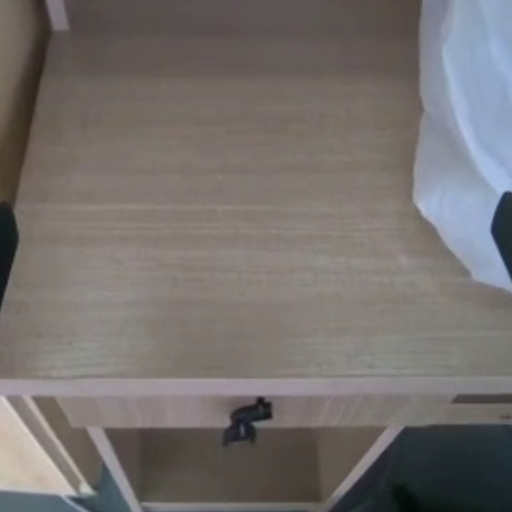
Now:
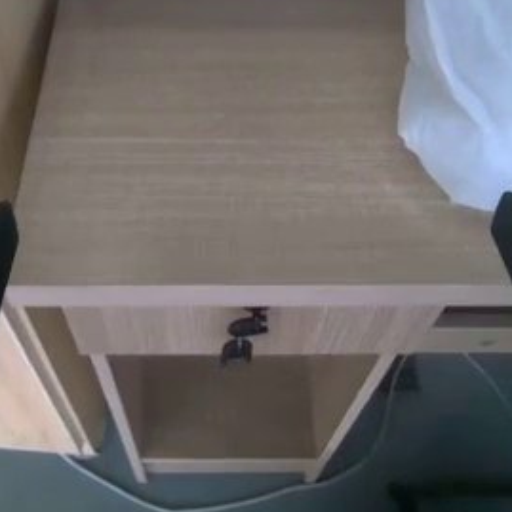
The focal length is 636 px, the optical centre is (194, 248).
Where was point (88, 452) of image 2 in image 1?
[85, 490]
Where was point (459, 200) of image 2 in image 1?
[480, 278]
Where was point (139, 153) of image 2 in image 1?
[133, 221]
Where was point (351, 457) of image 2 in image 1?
[357, 495]
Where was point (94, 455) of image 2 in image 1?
[91, 494]
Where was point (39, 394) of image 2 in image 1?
[31, 446]
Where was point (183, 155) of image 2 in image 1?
[181, 223]
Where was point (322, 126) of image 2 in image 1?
[331, 189]
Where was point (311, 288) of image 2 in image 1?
[320, 380]
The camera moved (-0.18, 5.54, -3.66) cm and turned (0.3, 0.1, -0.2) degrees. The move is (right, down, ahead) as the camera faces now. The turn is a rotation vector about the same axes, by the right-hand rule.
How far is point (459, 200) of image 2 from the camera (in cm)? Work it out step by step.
Match in image 1: (480, 278)
Lens distortion: small
Corrected for the turn = (480, 278) rotated by (-0.3, -0.1, 0.2) degrees = (479, 282)
Disparity in y = 282 - 200 = 82 px
Pixels from centre = 282 - 248 = 34 px
Depth = (focal length * move down - pixels from centre * move ahead) / disparity = (636 * 5.54 - 34 * (-3.66)) / 82 = (3523.44 - (-124.44)) / 82 = 3647.88 / 82 = 44.5 cm
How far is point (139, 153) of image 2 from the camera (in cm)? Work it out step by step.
Match in image 1: (133, 221)
Lens distortion: small
Corrected for the turn = (133, 221) rotated by (-0.3, -0.1, 0.2) degrees = (132, 224)
Disparity in y = 224 - 153 = 71 px
Pixels from centre = 224 - 248 = -24 px
Depth = (focal length * move down - pixels from centre * move ahead) / disparity = (636 * 5.54 - (-24) * (-3.66)) / 71 = (3523.44 - 87.84) / 71 = 3435.6 / 71 = 48.4 cm
